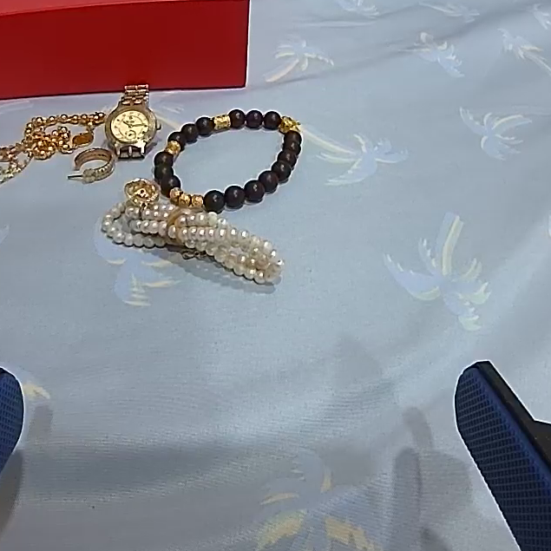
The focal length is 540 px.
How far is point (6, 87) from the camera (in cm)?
25.5
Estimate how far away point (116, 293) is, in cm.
17.3
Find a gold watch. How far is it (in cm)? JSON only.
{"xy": [133, 127], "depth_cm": 22.6}
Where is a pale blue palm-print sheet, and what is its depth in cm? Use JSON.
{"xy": [244, 547], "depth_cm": 11.5}
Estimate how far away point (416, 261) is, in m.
0.186
